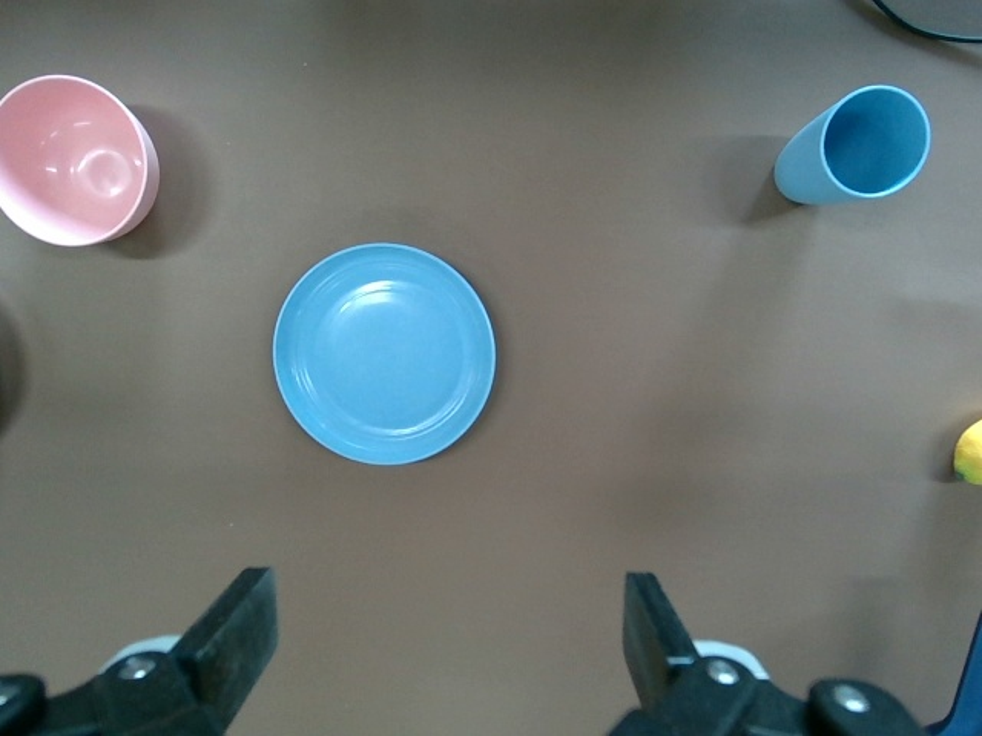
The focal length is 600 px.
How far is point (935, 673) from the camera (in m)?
0.584
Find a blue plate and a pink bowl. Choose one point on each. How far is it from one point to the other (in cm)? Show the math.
Blue plate: at (384, 341), depth ≈ 54.8 cm
Pink bowl: at (80, 169), depth ≈ 52.6 cm
Difference across the image ≈ 31.0 cm
Depth difference = 54.8 − 52.6 = 2.2 cm
Straight-line distance = √(difference across the image² + depth difference²) = √(31.0² + 2.2²) = 31.1 cm
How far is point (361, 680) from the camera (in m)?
0.595
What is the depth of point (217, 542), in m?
0.579
